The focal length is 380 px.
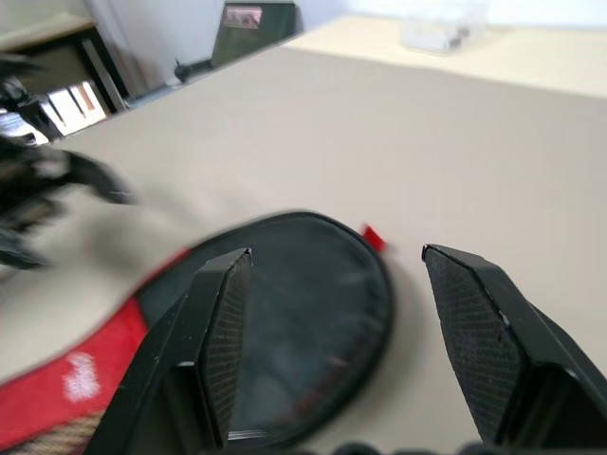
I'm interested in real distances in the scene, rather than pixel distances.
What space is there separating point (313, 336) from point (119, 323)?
151 millimetres

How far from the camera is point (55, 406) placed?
232mm

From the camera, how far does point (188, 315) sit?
0.07m

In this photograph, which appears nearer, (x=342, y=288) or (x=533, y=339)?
(x=533, y=339)

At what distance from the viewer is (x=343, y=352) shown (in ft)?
0.68

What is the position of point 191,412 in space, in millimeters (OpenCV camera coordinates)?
(-19, 32, 64)

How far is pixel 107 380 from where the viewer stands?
9.47 inches

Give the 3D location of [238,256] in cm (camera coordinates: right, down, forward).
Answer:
(-1.4, 0.7, 8.9)

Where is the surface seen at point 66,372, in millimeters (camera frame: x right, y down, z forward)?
(-157, 98, 250)

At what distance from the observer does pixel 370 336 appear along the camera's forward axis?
0.21m

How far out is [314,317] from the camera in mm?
227

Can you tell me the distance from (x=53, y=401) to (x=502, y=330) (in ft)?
0.89

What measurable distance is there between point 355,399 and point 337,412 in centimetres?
1.6

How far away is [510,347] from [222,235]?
0.26m

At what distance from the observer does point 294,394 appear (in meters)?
0.20

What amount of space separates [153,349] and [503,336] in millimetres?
62

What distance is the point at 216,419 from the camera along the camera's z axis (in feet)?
0.22

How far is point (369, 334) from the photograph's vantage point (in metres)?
0.21

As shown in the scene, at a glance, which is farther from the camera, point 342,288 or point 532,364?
point 342,288

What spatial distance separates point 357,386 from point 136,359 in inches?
6.12

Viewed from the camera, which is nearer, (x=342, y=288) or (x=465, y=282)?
(x=465, y=282)
